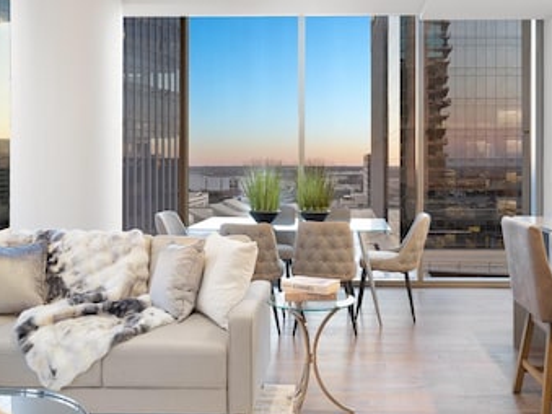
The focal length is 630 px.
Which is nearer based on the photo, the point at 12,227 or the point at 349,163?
the point at 12,227

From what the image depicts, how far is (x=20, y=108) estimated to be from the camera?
5081 mm

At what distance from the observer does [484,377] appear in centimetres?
358

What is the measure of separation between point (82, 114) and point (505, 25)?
4.00m

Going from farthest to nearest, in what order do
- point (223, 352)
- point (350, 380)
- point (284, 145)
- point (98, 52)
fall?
1. point (284, 145)
2. point (98, 52)
3. point (350, 380)
4. point (223, 352)

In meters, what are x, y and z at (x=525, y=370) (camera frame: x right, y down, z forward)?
(1.35, 0.89, 3.38)

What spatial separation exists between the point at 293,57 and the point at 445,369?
359cm

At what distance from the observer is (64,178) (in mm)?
5117

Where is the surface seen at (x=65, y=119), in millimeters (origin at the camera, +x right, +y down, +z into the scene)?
(-1644, -697, 5071)

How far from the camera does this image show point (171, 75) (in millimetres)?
6471

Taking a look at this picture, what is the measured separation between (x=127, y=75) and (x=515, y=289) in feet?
14.2

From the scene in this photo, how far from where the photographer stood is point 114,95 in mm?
5408

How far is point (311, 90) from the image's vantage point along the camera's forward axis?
20.4 feet

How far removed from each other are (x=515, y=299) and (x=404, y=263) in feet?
4.86

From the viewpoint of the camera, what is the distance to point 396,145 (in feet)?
20.3

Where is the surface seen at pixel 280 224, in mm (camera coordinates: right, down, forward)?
(51, 142, 5486)

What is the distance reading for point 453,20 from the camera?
5659 millimetres

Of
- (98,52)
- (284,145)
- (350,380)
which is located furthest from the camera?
(284,145)

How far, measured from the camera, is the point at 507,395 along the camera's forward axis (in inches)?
130

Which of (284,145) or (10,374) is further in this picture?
(284,145)

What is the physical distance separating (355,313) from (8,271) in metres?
2.56

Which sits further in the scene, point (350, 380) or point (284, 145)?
point (284, 145)

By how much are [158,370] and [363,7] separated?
403 centimetres
